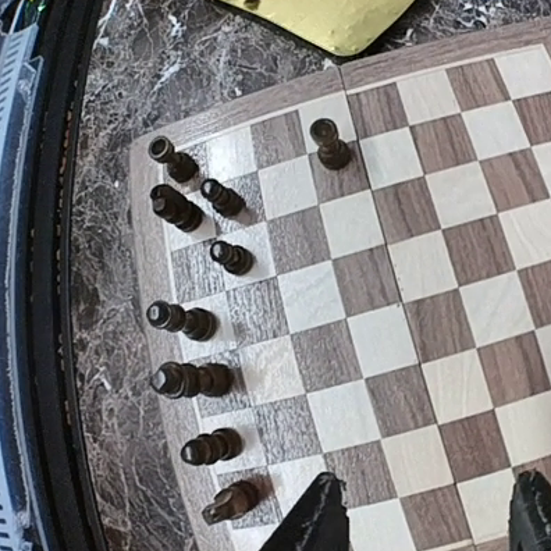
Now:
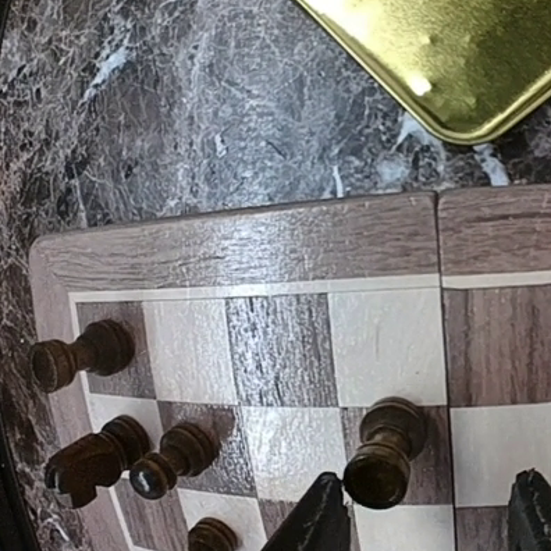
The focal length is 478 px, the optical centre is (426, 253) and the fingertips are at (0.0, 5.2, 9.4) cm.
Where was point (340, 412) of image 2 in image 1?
[308, 156]
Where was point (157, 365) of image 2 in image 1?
[212, 168]
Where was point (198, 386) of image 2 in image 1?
[235, 169]
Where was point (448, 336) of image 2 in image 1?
[352, 110]
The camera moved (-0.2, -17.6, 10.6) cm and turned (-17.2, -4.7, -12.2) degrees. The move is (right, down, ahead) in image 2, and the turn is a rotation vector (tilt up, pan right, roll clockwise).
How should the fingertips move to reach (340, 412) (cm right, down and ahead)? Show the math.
In image 1: (308, 156)
Lens distortion: small
With the camera's turn undone = (308, 156) rotated by (17.2, 4.7, 12.2) degrees = (379, -27)
Disparity in y = -27 - 412 = -439 px
Pixels from centre = -27 - 253 = -280 px
Depth = (focal length * move down - pixels from centre * move ahead) / disparity = (478 * (-17.6) - (-280) * 10.6) / (-439) = (-8412.8 - (-2968)) / (-439) = -5444.8 / (-439) = 12.4 cm
Right of the camera ~ -2.4 cm
Down from the camera ~ 4.3 cm
Offset = (right, down, depth) - fingertips = (-2.4, 4.3, 12.4) - (0.0, 5.2, 9.4) = (-2.4, -0.9, 3.0) cm
Is that point where the fingertips would close? no
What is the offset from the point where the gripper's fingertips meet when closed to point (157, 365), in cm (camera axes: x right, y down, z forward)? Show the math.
In image 1: (212, 168)
Lens distortion: too large to triangulate
Depth by eye ~ 12.4 cm
Right of the camera ~ -8.0 cm
Down from the camera ~ 3.3 cm
Offset = (right, down, depth) - fingertips = (-8.0, 3.3, 12.4) - (0.0, 5.2, 9.4) = (-8.0, -1.9, 3.0) cm
Is that point where the fingertips would close? no
